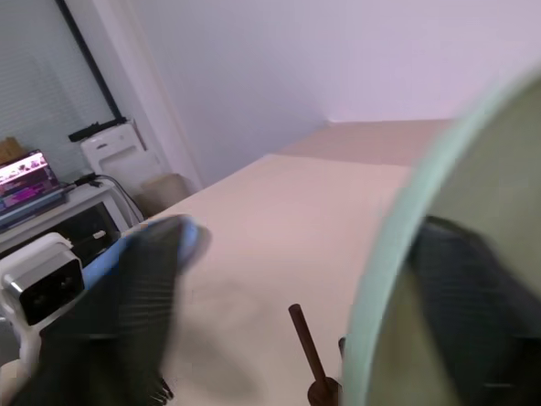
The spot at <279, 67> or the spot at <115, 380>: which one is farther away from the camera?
spot at <279, 67>
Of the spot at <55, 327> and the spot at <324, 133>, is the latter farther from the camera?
Yep
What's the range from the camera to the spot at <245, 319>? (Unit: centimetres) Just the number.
36.4
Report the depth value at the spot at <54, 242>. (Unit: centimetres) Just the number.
23.0
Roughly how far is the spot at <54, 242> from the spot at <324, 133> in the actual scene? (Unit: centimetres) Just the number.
69.9
